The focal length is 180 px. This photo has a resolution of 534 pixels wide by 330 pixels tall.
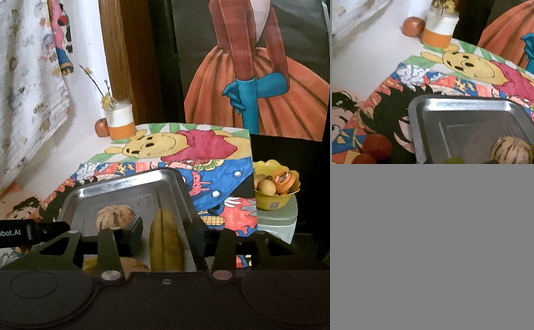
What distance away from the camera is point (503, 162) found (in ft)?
0.549

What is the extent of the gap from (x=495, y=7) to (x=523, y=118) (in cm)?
55.0

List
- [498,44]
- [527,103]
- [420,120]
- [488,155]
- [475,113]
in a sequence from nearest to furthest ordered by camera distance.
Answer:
[488,155] < [420,120] < [475,113] < [527,103] < [498,44]

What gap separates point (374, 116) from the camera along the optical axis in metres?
0.234

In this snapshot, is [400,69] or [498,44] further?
[498,44]

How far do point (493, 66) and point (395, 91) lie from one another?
0.299m

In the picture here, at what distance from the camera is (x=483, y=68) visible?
0.450 meters

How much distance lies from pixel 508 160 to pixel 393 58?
311 mm

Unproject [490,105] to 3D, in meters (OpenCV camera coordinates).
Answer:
(0.097, 0.039, 0.296)

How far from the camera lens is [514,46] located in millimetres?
710

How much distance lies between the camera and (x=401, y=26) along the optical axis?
1.815 feet

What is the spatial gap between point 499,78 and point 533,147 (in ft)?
0.790

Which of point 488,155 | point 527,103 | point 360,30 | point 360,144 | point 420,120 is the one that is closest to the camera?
point 360,144

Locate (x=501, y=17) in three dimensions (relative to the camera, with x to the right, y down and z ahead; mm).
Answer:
(267, -279, 678)

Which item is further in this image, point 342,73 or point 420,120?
point 342,73

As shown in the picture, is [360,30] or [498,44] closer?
[360,30]

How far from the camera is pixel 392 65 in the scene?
359mm

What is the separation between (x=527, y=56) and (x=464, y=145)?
63.5 cm

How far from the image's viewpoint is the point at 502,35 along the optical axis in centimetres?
70.8

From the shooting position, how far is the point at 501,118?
282mm

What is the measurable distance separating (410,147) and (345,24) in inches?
9.44

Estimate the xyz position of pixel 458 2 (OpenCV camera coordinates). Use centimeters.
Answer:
(6.9, -25.2, 52.1)

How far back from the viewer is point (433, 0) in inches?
20.68
